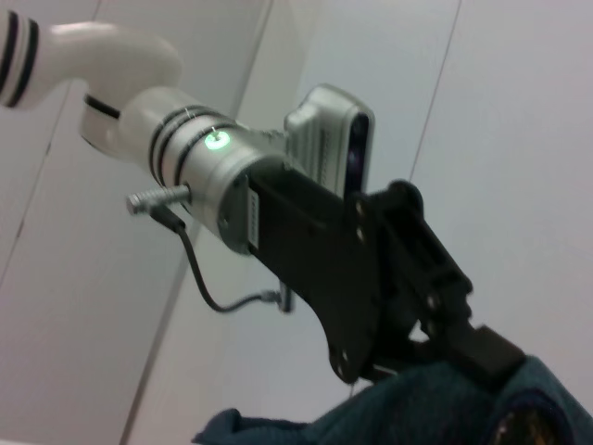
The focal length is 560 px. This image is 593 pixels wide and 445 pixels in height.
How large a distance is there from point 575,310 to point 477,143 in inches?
7.58

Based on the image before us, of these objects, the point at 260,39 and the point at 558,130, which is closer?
the point at 558,130

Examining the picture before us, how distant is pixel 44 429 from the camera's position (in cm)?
114.9

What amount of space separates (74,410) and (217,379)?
18.77 inches

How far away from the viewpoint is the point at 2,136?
1092 millimetres

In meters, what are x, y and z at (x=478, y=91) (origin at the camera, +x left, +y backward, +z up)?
(-0.173, -0.555, 0.131)

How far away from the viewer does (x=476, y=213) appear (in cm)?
51.2

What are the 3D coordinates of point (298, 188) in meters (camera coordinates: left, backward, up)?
(0.002, -0.270, 0.017)

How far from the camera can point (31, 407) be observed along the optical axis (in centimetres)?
114.3

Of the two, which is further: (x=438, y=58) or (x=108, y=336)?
(x=108, y=336)

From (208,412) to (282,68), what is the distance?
23.05 inches

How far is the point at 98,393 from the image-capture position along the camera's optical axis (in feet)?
3.828

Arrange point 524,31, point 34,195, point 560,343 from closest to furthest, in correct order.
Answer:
1. point 560,343
2. point 524,31
3. point 34,195

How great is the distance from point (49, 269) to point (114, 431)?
1.190 ft

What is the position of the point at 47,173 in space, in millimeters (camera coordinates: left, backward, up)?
(503, -1117, 100)

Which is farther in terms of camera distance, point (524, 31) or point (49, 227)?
point (49, 227)

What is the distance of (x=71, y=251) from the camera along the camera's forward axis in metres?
1.141

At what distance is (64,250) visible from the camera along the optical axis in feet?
3.731

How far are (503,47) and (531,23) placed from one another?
0.105ft

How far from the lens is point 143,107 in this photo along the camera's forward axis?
32.6 cm

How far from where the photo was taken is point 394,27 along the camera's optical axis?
714 mm

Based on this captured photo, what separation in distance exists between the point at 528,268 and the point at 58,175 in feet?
3.135

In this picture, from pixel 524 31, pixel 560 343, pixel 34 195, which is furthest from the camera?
pixel 34 195
